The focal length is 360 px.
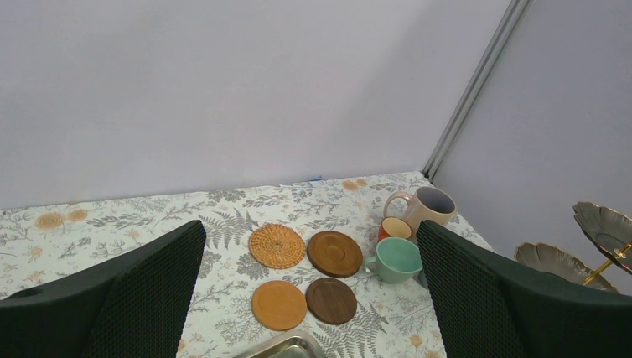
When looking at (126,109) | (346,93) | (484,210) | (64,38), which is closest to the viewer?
(64,38)

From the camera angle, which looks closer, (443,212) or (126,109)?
(126,109)

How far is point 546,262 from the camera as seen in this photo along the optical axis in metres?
0.62

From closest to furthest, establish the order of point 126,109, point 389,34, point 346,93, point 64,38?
point 64,38, point 126,109, point 389,34, point 346,93

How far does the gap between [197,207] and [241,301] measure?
227 millimetres

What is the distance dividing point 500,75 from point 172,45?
0.73 meters

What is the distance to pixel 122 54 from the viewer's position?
0.53 m

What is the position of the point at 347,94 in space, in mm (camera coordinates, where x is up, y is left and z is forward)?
(178, -66, 758)

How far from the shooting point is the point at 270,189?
31.88 inches

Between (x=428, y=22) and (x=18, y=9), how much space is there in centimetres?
67.1

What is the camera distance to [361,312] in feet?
2.02

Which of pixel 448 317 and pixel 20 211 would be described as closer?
pixel 448 317

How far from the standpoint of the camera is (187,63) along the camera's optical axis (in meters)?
0.58

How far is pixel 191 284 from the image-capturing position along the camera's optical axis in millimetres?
131

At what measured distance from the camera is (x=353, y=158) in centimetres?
89.3

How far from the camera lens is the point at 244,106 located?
67.2 cm

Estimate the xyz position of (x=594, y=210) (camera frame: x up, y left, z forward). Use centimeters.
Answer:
(-5.0, -43.4, 55.4)

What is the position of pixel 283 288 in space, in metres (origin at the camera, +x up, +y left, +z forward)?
(-0.185, 0.055, 0.608)

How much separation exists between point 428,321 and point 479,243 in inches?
11.77

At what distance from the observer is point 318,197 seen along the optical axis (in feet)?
2.72

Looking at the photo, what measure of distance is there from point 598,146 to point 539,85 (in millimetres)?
175

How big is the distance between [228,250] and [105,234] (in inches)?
8.20

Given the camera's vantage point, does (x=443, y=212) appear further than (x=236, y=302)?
Yes
